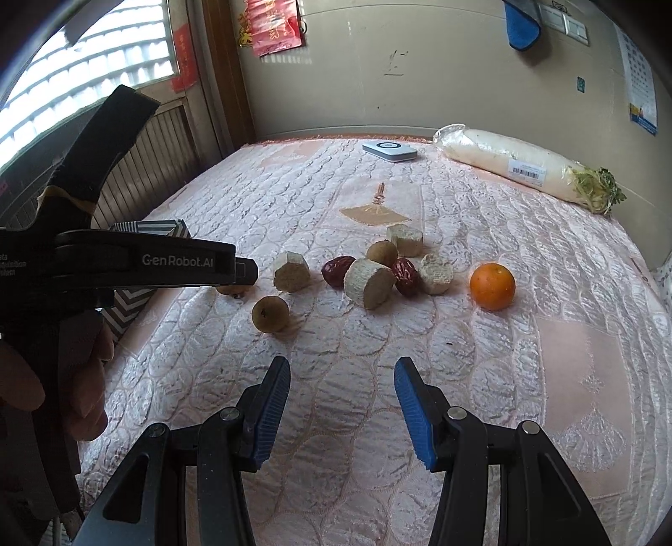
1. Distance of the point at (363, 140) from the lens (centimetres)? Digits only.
46.4
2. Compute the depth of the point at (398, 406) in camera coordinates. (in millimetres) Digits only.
128
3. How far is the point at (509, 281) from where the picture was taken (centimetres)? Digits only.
14.6
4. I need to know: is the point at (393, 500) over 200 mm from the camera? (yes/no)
no
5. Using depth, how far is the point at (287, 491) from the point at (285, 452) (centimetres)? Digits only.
2.2
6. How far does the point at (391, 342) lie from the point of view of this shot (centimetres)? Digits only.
15.6
